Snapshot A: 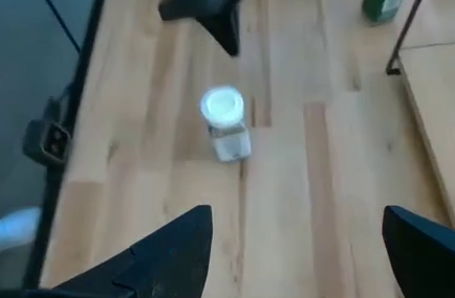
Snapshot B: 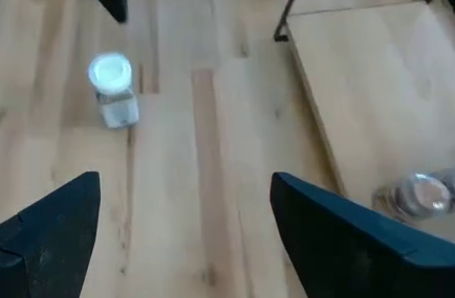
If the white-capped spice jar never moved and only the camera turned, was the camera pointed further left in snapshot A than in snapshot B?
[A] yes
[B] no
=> [A] yes
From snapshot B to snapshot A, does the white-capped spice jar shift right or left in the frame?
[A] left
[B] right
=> [B] right
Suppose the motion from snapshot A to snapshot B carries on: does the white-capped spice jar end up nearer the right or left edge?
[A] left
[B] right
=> [A] left
